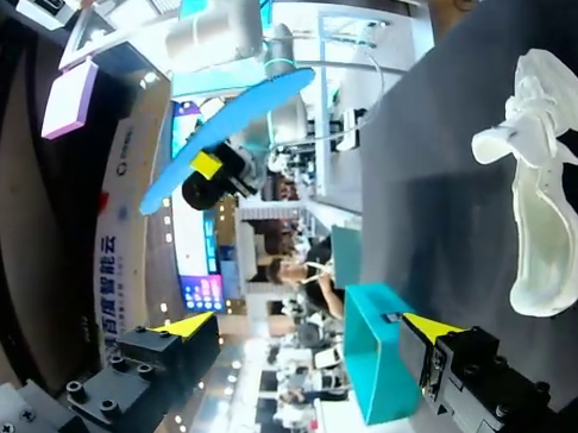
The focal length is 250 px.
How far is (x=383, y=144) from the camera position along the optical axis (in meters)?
0.787

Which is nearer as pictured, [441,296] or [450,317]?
[450,317]

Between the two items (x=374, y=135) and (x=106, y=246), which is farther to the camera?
(x=106, y=246)

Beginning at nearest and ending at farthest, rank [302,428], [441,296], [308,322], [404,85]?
[441,296] < [404,85] < [308,322] < [302,428]

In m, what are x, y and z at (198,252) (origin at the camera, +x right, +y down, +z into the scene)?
(-2.469, 0.962, 6.458)

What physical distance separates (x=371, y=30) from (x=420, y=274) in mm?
3253

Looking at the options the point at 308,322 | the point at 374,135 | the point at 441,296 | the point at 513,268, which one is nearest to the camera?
the point at 513,268

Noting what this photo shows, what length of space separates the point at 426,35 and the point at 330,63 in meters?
0.817

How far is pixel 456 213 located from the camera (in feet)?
1.336

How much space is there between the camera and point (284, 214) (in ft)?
21.882

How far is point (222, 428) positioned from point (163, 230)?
5567mm

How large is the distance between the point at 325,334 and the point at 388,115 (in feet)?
8.703

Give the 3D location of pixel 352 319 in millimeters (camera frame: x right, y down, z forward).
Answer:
(217, 358, 804)

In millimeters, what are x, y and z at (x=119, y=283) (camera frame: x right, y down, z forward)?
(-4089, 1553, 4879)

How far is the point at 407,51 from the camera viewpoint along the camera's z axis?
173.0 cm

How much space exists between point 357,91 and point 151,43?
3073 millimetres

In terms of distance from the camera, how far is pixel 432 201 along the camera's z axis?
49.7cm

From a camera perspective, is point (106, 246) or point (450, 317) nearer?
point (450, 317)

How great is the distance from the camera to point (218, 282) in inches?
257.73

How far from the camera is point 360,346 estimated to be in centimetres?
81.0

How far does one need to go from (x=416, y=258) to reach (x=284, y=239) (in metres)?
6.223

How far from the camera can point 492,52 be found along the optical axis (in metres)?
0.231

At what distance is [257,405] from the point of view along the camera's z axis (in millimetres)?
4996
